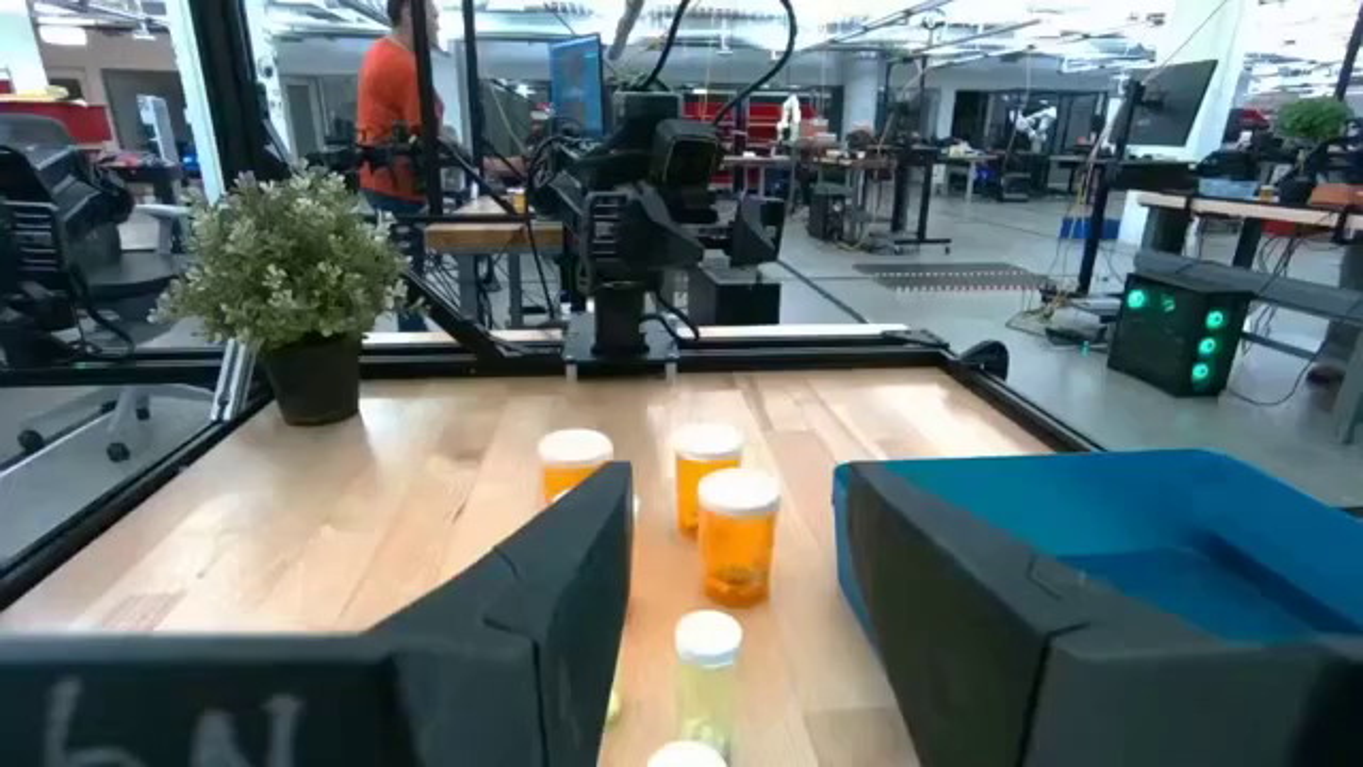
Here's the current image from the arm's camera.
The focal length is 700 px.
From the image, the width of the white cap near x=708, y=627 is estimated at 2.5 cm.
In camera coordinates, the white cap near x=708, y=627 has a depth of 28.1 cm.
